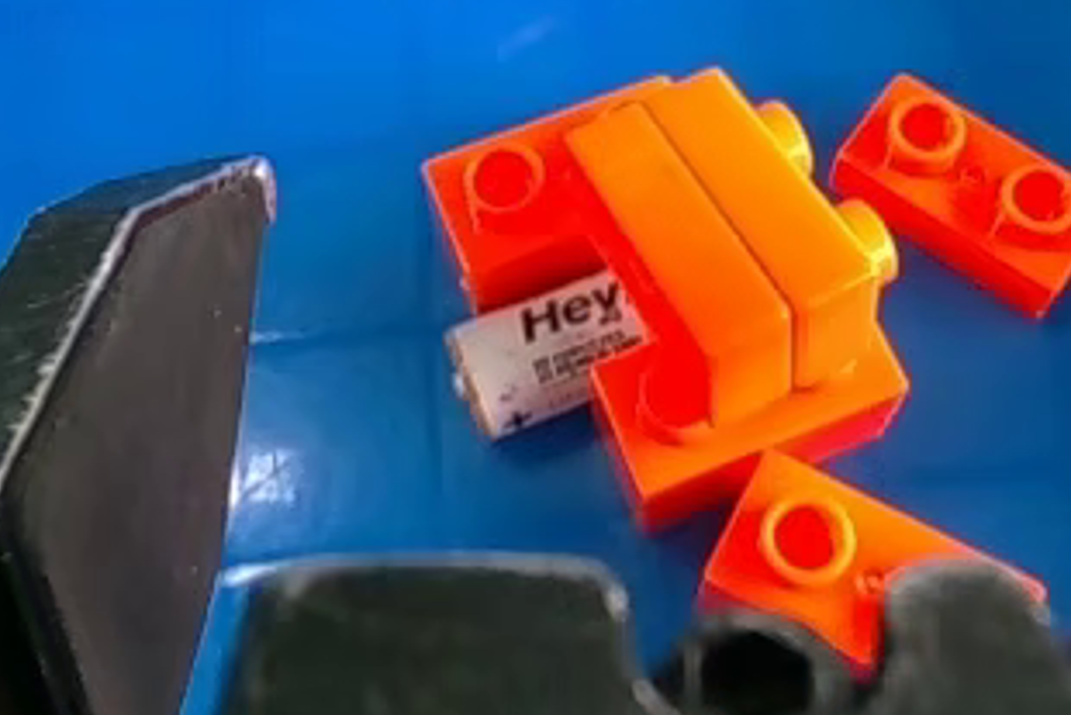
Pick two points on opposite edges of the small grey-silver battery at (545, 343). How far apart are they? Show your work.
True size ≈ 1.4 cm
Edges: (529, 299), (570, 412)
Apparent size = √((570 - 529)² + (412 - 299)²) = 120 px
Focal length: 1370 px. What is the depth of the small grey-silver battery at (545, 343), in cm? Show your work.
Distance from the camera = focal length × true size / apparent size = 1370 × 1.4 / 120 = 16.0 cm
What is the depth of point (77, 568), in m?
0.063
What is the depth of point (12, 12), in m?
0.194
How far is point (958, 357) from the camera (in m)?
0.167
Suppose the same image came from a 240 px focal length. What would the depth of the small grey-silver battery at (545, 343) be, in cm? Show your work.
Distance from the camera = focal length × true size / apparent size = 240 × 1.4 / 120 = 2.8 cm
